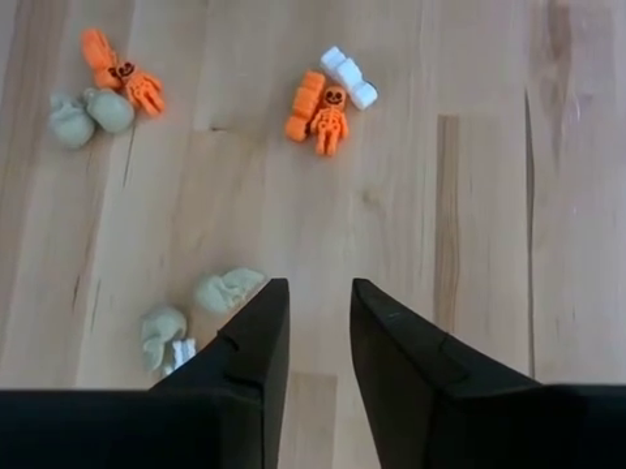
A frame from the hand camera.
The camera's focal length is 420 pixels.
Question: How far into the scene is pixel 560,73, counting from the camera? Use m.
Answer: Somewhere near 0.224 metres.

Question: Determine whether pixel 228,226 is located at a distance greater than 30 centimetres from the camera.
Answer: No

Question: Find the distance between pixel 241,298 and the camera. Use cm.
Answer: That's 20.5 centimetres.

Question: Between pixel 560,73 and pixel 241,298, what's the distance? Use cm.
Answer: 19.8 centimetres

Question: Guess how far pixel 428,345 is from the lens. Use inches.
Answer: Its depth is about 2.9 inches.

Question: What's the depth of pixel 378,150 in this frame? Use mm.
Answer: 223 millimetres, roughly.

